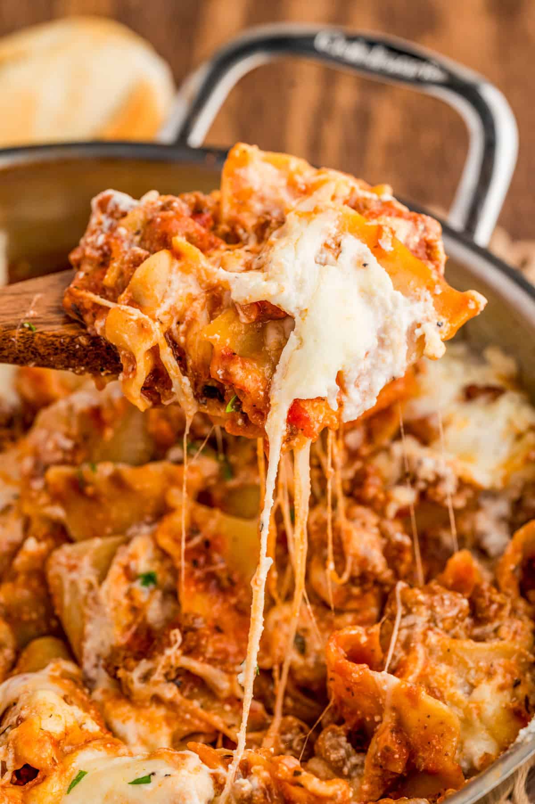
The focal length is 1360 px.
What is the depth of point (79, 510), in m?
0.40
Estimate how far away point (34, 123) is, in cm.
54.0
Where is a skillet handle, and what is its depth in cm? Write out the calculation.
Location: (376, 67)
Edges: (210, 59), (516, 144)
Span in pixels = sqrt((516 - 210)**2 + (144 - 59)**2) = 318 px
Real span ~ 10.5 cm
Distance = focal length * real span / span in pixels = 1360 * 10.5 / 318 = 44.9 cm
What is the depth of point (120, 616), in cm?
37.0
